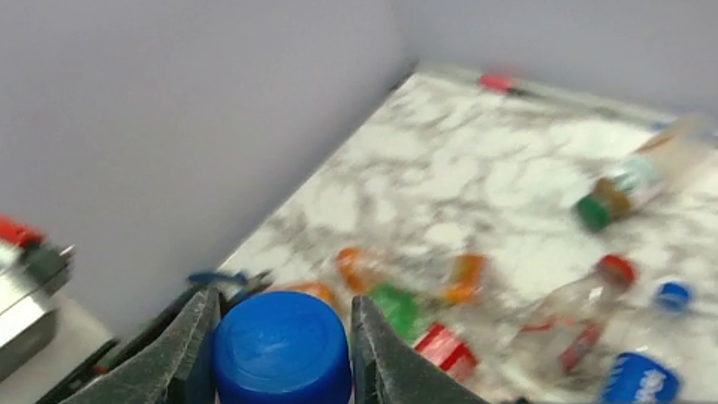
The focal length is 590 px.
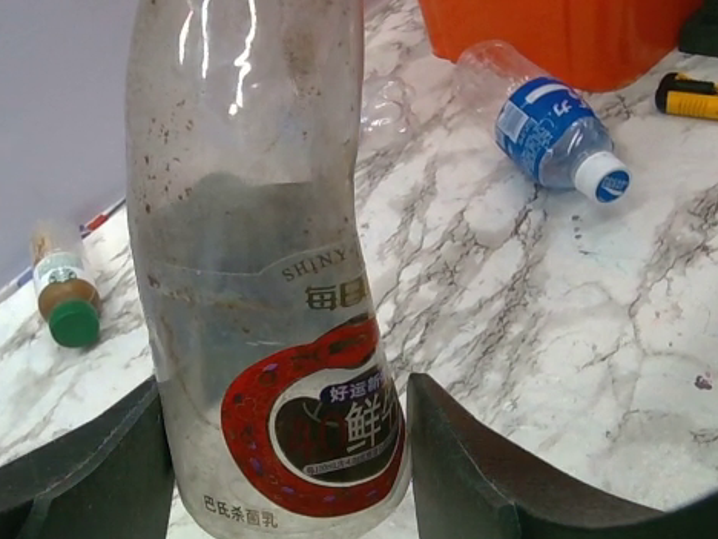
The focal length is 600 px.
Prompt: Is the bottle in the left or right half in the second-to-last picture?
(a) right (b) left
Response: (a) right

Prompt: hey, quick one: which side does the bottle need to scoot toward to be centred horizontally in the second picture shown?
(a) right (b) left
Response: (b) left

